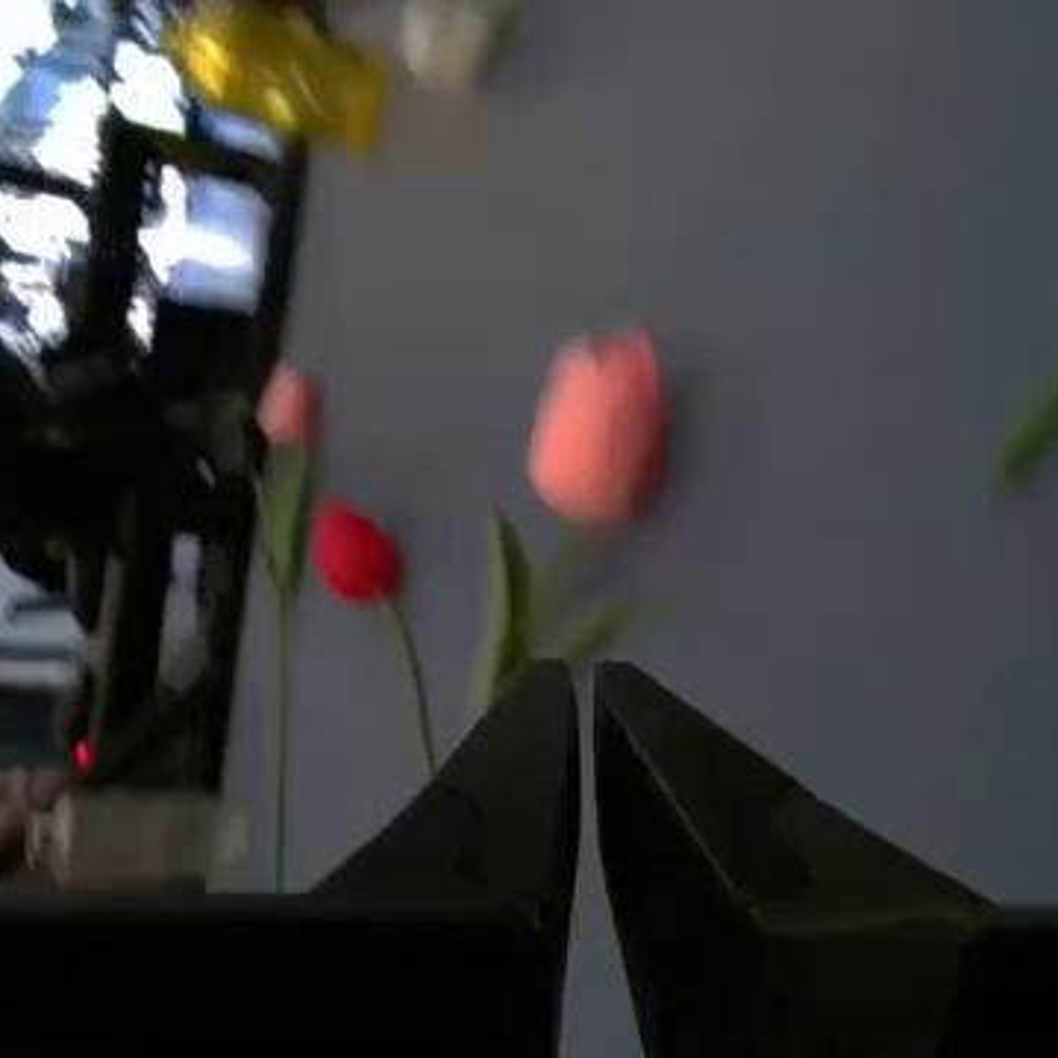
[request] Tell me the width of the red tulip at (354, 548) in the real world.
[reply] 1.5 in
